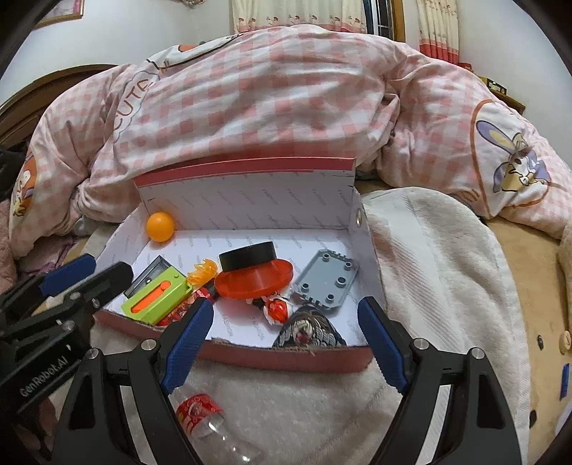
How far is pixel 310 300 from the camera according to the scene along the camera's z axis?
0.173m

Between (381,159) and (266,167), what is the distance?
216 mm

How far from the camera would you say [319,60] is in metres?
0.189

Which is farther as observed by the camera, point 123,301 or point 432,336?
point 123,301

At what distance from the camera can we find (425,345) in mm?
68

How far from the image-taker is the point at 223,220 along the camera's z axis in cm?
26.5

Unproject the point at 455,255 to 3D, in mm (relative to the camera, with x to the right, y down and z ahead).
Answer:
(188, 17, 191)

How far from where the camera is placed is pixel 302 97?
0.658 ft

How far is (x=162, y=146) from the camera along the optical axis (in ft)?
0.718

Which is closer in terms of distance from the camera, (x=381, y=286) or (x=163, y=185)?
(x=381, y=286)

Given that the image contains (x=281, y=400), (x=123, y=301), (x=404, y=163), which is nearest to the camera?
(x=281, y=400)

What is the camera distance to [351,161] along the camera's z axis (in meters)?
0.194

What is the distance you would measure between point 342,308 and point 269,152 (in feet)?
0.561

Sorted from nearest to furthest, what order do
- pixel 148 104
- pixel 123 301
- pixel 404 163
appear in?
pixel 123 301 < pixel 148 104 < pixel 404 163

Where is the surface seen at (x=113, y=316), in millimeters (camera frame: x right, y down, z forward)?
(-144, 63, 133)

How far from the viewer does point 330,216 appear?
0.802 ft

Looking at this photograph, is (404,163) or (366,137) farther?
(404,163)

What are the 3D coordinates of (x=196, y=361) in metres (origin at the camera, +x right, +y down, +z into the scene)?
(-0.073, 0.099, 0.150)

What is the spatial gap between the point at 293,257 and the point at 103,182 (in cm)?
30.9

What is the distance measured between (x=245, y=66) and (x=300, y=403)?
32.4 centimetres

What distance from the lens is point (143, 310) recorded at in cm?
15.6

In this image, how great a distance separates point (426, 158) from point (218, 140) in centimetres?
28.8

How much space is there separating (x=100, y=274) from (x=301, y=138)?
0.216 meters
